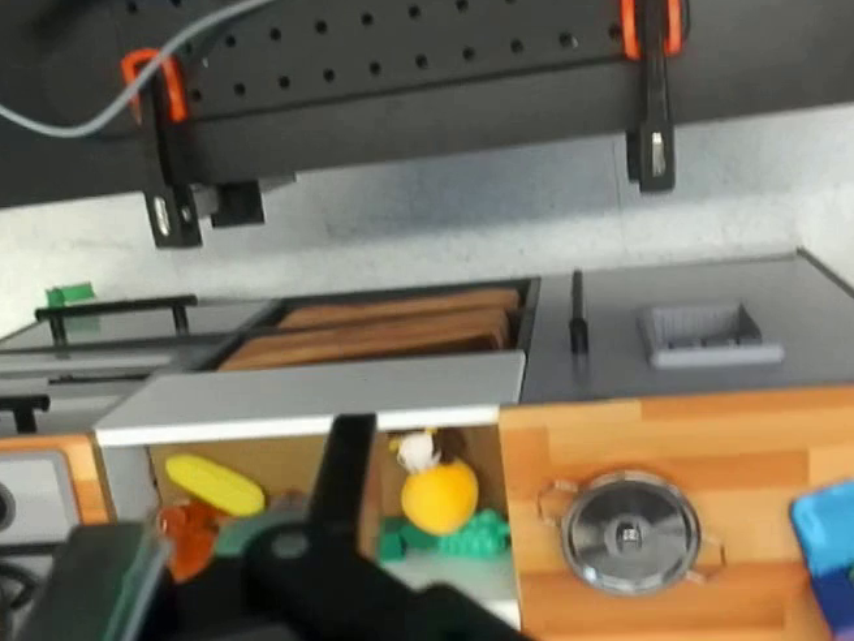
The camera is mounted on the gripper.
If you kept only the pixel columns with index below width / 2, would the round steel lid still be visible? no
On which side should I place a label so it stays clear of the round steel lid, left or right? left
